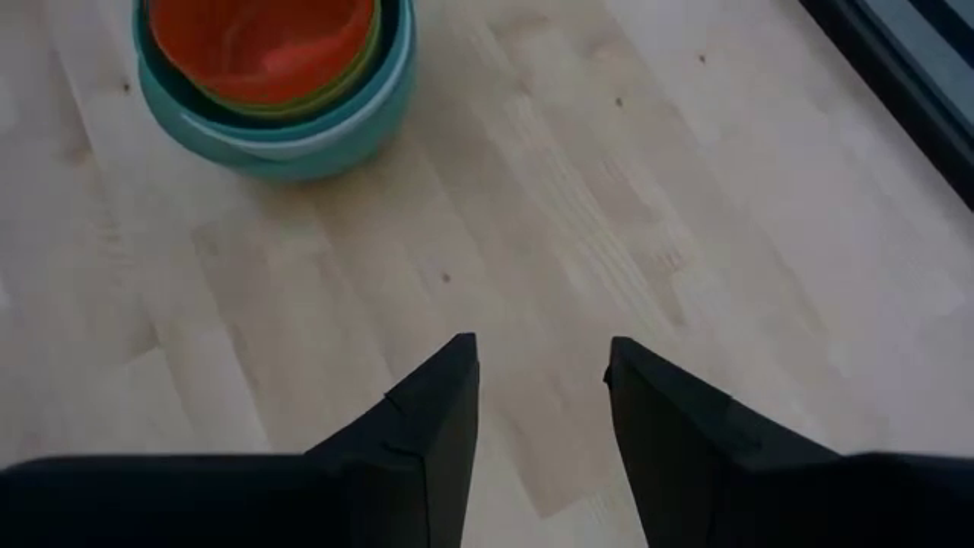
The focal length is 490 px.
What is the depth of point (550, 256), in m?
0.335
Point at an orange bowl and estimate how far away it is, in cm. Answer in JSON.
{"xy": [259, 50], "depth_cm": 29.6}
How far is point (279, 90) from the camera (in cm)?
26.4
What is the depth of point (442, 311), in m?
0.329
